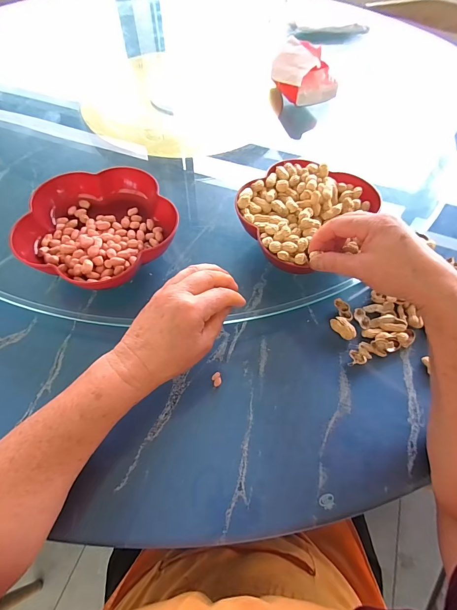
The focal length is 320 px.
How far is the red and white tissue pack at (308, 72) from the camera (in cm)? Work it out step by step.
Endpoints: (302, 40), (302, 107)
True size ≈ 11.9 cm
Apparent size = 107 - 40 = 67 px
Depth = focal length × true size / apparent size = 320 × 11.9 / 67 = 56.8 cm
